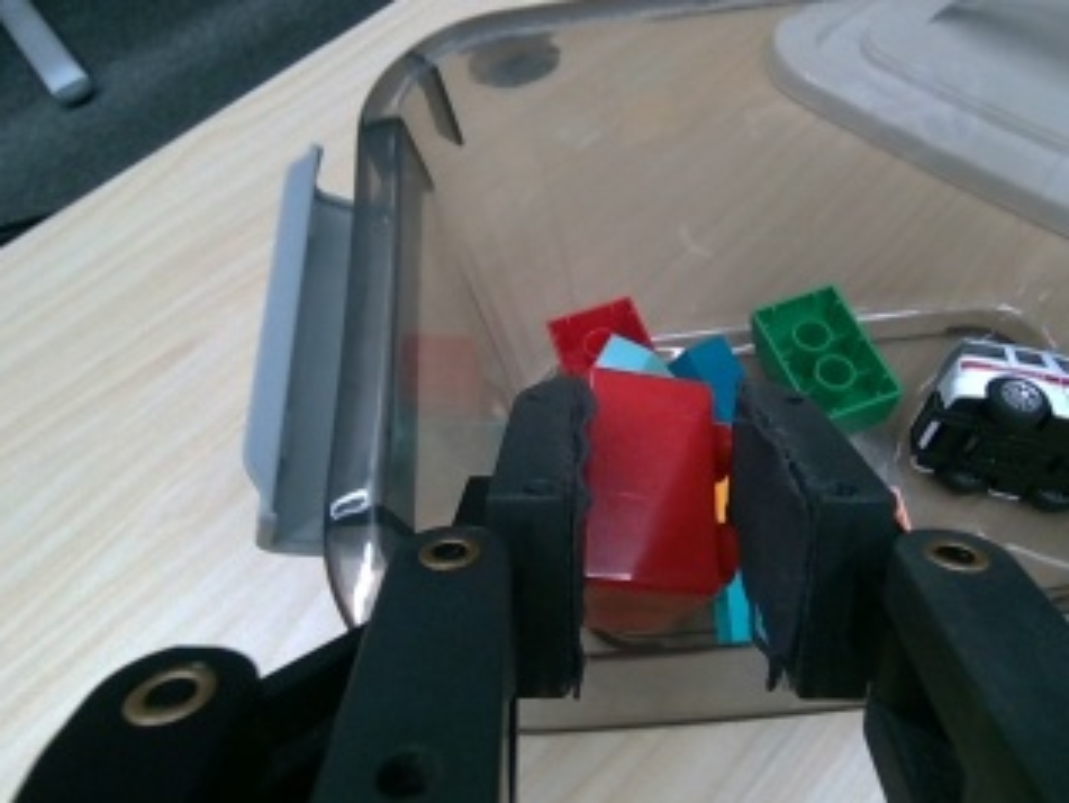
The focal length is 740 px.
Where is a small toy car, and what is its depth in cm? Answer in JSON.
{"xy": [1030, 430], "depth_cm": 21.3}
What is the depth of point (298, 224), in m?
0.153
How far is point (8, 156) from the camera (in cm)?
127.8
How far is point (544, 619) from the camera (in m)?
0.081
